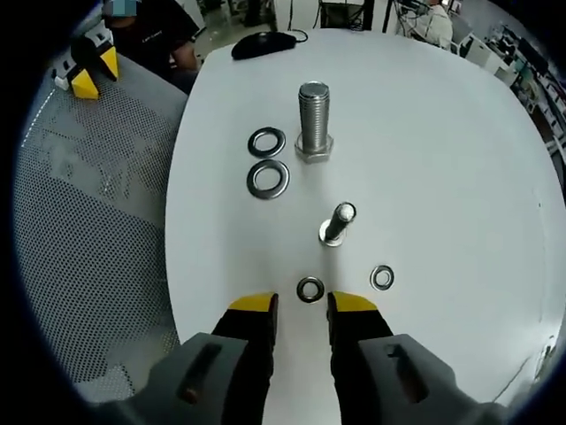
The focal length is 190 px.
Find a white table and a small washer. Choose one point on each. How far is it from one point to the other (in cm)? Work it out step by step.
White table: at (424, 142), depth ≈ 15.1 cm
Small washer: at (310, 289), depth ≈ 12.6 cm
Difference in the image plane ≈ 18.0 cm
Depth difference = 15.1 − 12.6 = 2.5 cm
Straight-line distance = √(difference in the image plane² + depth difference²) = √(18.0² + 2.5²) = 18.2 cm
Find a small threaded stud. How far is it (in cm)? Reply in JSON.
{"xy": [337, 222], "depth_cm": 8.5}
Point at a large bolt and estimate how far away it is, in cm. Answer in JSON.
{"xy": [313, 121], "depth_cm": 11.1}
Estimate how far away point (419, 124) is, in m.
0.158
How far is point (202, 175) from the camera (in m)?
0.163
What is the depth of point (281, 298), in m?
0.126
